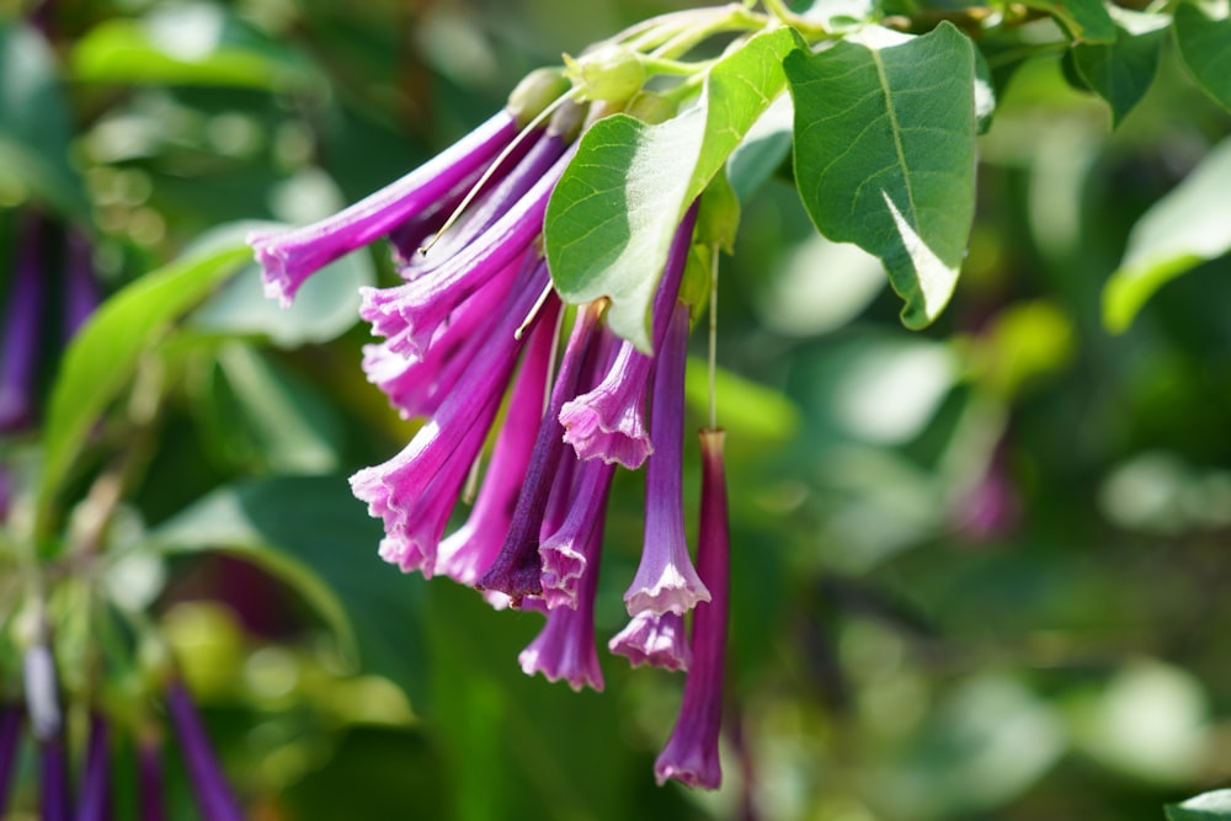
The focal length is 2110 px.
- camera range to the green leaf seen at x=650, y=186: 22.2 centimeters
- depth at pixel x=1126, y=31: 26.6 centimeters
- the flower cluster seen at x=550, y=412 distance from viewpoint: 23.8 centimeters
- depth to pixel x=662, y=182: 22.1 centimeters
